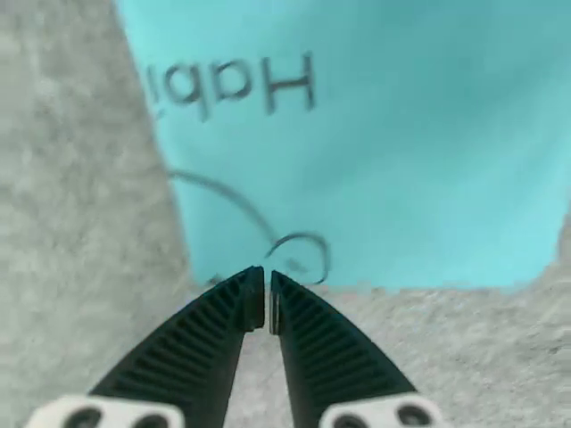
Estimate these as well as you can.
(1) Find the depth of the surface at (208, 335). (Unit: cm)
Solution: 9.9 centimetres.
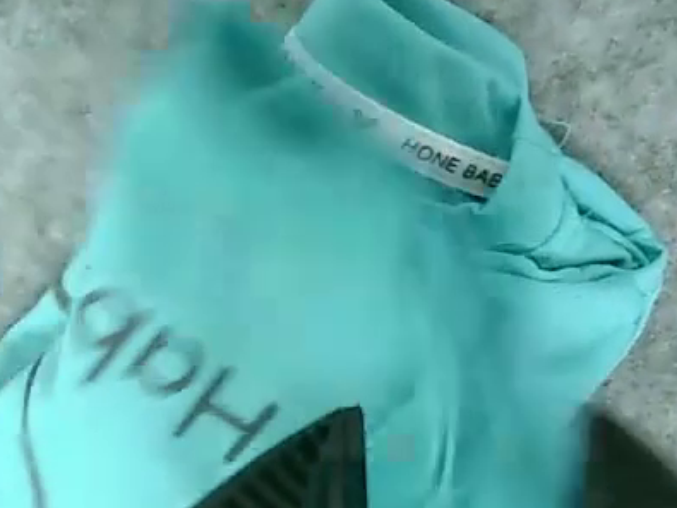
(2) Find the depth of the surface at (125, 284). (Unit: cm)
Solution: 16.4 centimetres.
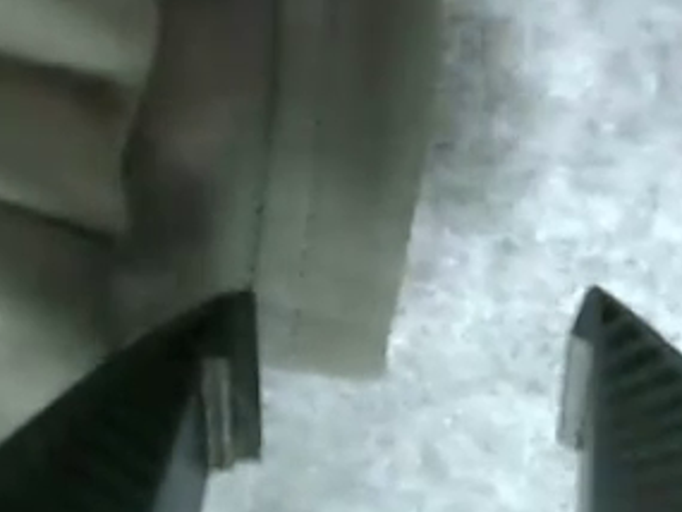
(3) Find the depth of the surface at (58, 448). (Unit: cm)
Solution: 10.4 centimetres.
